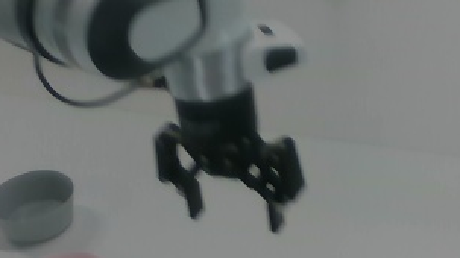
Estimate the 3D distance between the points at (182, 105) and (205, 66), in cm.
5.6
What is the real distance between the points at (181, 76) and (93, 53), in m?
0.12
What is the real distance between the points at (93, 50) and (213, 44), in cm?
12.2
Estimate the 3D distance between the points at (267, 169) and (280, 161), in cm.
4.3
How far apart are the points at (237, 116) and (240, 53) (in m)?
0.06
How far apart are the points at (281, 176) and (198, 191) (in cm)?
12.0
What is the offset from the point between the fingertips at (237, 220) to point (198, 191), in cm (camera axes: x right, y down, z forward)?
-4.0, -2.9, 0.9
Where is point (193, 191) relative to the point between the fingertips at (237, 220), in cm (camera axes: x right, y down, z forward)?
-4.5, -2.9, 0.0
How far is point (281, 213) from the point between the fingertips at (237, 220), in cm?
6.2
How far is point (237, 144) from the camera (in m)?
0.86
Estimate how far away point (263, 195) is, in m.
0.88
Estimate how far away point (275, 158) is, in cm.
84.7
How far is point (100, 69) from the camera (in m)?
0.71
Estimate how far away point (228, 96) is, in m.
0.83
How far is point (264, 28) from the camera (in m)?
0.83
